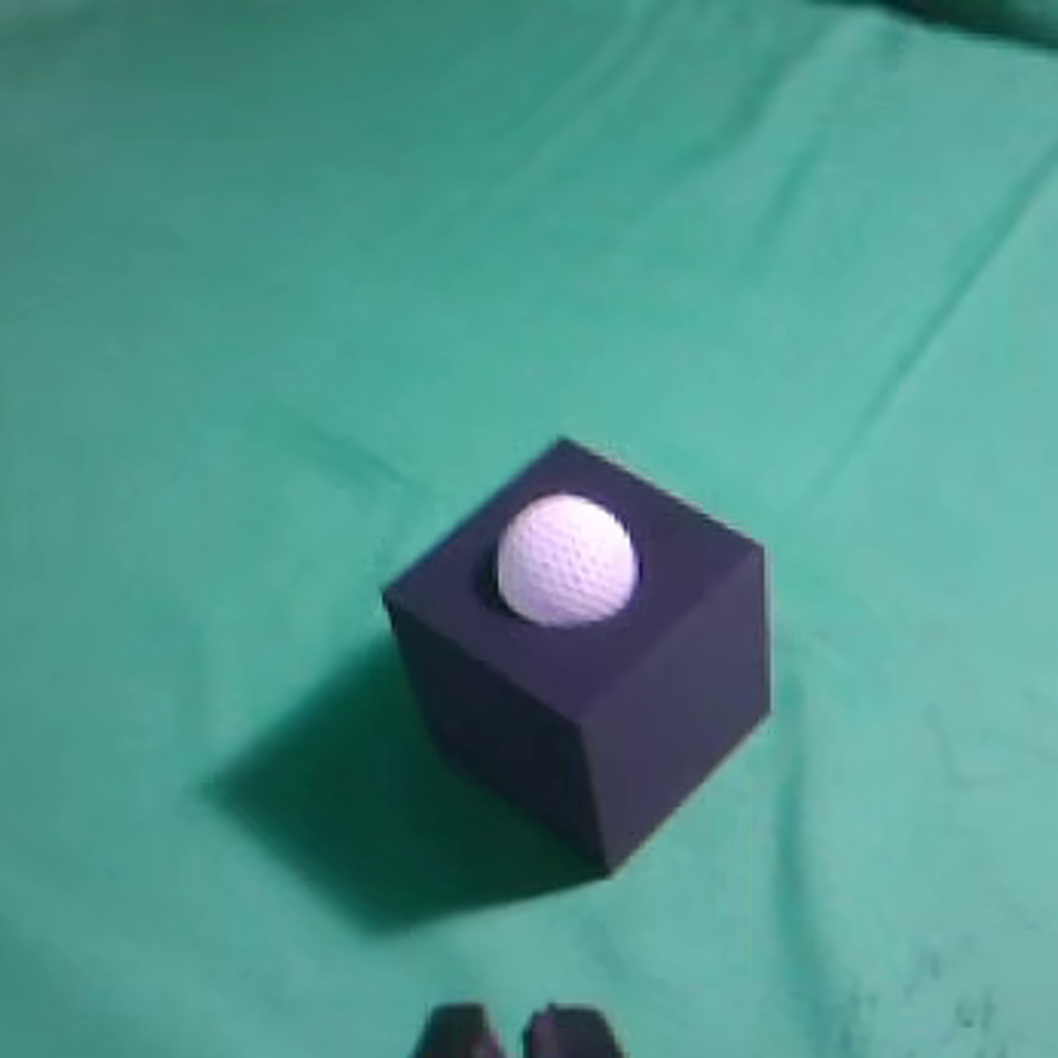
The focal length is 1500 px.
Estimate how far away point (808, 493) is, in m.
0.541
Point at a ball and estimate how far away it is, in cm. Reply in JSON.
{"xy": [567, 558], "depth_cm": 41.2}
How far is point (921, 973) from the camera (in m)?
0.422
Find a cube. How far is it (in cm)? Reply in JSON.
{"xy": [616, 689], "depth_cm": 40.0}
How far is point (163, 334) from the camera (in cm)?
66.5
